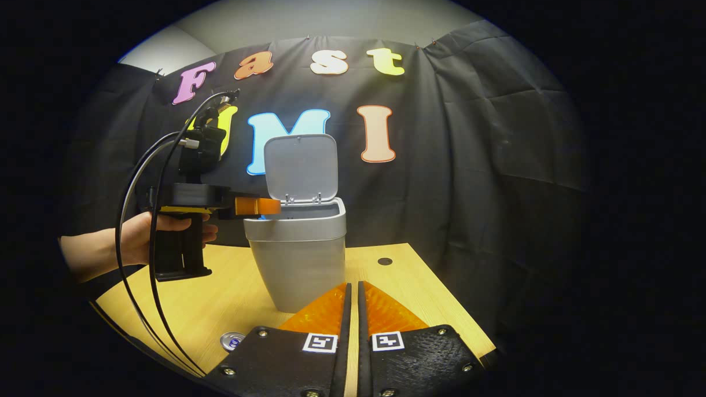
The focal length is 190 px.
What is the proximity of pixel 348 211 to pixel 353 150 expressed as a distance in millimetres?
296

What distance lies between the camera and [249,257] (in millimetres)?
643

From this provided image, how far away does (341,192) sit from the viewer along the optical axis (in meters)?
0.773

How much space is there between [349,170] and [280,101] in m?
0.478

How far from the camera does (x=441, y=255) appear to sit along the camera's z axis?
2.843 feet

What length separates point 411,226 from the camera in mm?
836

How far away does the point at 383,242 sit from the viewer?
83.5 centimetres

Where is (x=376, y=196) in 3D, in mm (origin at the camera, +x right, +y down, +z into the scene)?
(101, -10, 792)

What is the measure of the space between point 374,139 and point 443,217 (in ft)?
1.742

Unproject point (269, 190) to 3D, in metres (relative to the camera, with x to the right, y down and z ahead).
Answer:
(-0.227, -0.027, 0.471)

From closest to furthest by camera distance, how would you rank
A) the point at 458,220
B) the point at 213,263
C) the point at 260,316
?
the point at 260,316, the point at 213,263, the point at 458,220

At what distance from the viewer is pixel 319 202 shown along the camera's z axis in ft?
1.615

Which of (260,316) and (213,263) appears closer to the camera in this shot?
(260,316)

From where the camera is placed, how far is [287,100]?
66.8 cm

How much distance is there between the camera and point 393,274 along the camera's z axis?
55.3 cm

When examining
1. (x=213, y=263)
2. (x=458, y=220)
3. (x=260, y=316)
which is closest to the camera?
(x=260, y=316)

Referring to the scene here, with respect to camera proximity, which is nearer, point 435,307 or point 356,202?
point 435,307

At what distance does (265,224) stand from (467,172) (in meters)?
0.821

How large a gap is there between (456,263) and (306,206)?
79.0 cm

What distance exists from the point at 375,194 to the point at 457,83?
0.820 metres

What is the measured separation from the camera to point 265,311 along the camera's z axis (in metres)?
0.344

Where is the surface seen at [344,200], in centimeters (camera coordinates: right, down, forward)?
(-3.5, 1.0, 78.2)

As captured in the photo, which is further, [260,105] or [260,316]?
[260,105]
